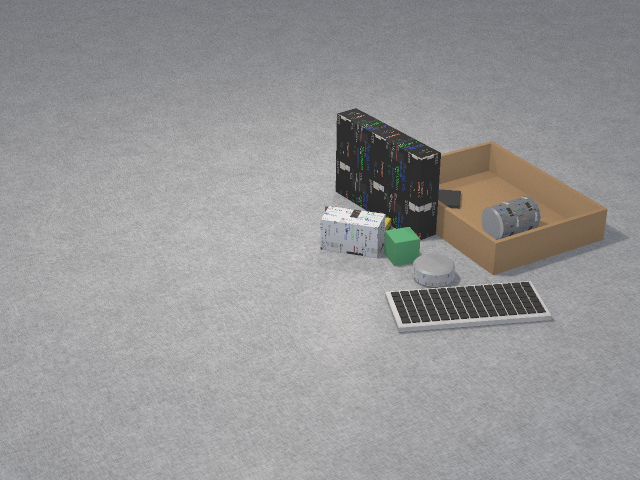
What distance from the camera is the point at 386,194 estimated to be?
8.746ft

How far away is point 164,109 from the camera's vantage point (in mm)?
3240

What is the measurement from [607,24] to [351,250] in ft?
5.557

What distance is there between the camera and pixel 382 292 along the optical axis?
2444mm

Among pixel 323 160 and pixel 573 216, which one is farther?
pixel 323 160

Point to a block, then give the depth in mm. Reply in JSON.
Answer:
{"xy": [401, 246], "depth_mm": 2515}

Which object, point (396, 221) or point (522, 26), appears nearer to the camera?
point (396, 221)

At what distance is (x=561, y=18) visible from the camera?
153.85 inches

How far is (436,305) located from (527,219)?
1.209ft

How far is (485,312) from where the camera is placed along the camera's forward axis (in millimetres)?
2351

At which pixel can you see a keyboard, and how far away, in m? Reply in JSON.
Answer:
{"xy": [466, 306], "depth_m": 2.369}

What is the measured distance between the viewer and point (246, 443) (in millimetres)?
2024

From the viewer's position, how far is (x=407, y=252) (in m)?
2.528

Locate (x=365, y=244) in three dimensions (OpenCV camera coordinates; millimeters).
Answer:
(95, 9, 2554)

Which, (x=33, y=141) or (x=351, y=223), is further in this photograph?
(x=33, y=141)

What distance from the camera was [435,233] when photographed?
2651mm

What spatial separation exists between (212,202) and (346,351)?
0.661 m

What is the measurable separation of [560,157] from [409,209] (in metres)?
0.574

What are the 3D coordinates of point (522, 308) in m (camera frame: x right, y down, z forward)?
(0.392, 0.133, 2.364)
